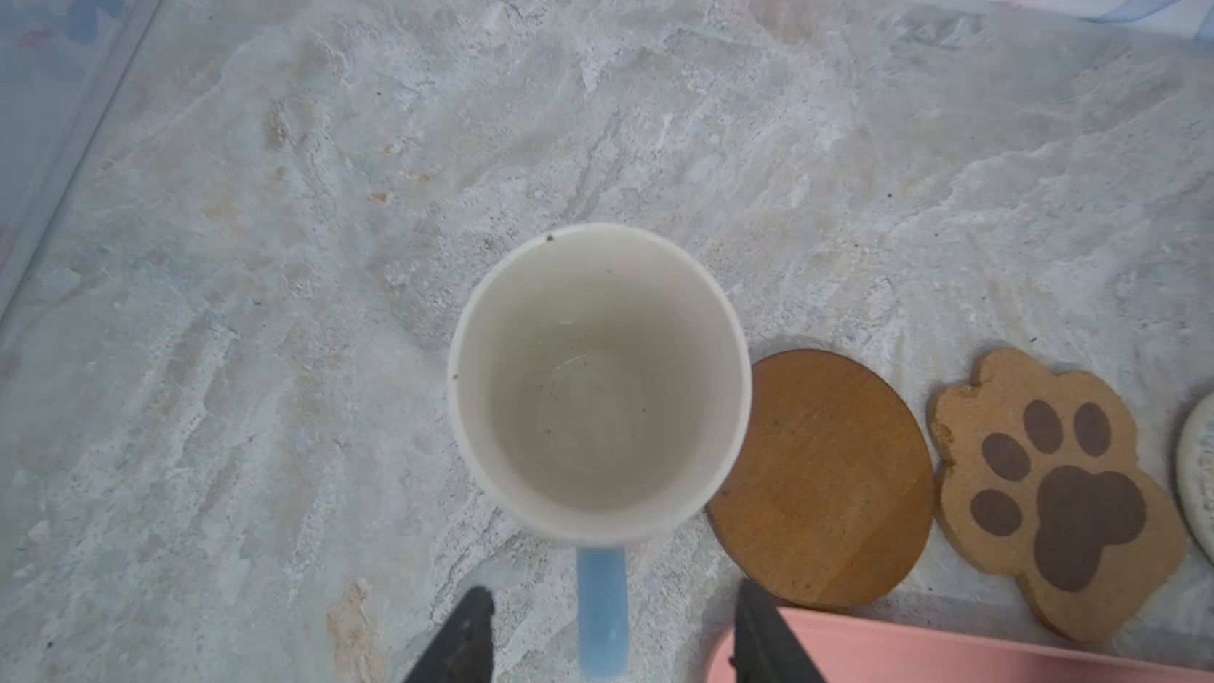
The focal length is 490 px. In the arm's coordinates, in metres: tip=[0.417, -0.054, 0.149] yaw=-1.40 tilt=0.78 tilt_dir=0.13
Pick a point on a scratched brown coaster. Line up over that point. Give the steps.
Scratched brown coaster: at (822, 504)
Spot straight below the gripper: (595, 587)
Gap right in the image ≈ 0.107 m
Gap up in the image ≈ 0.018 m
Image right, in the arm's axes = (cos(yaw), sin(yaw)) = (cos(-1.40), sin(-1.40)) = (0.170, -0.985)
Image up, in the arm's axes = (-sin(yaw), cos(yaw)) = (0.985, 0.170)
Move = gap right × image right + gap up × image up = 0.107 × (0.170, -0.985) + 0.018 × (0.985, 0.170) = (0.036, -0.102) m
New position = tip + move = (0.417, -0.054) + (0.036, -0.102) = (0.453, -0.156) m
Length of the move = √(0.036² + (-0.102)²) = 0.108 m
Lined up already (within 0.02 m)? 0.108 ≥ 0.02, so no
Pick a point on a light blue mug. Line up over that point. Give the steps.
Light blue mug: at (599, 370)
Spot straight below the gripper: (595, 587)
Gap right in the image ≈ 0.005 m
Gap up in the image ≈ 0.075 m
Image right, in the arm's axes = (cos(yaw), sin(yaw)) = (cos(-1.40), sin(-1.40)) = (0.170, -0.985)
Image up, in the arm's axes = (-sin(yaw), cos(yaw)) = (0.985, 0.170)
Move = gap right × image right + gap up × image up = 0.005 × (0.170, -0.985) + 0.075 × (0.985, 0.170) = (0.075, 0.008) m
New position = tip + move = (0.417, -0.054) + (0.075, 0.008) = (0.492, -0.046) m
Length of the move = √(0.075² + 0.008²) = 0.075 m
Lined up already (within 0.02 m)? 0.075 ≥ 0.02, so no
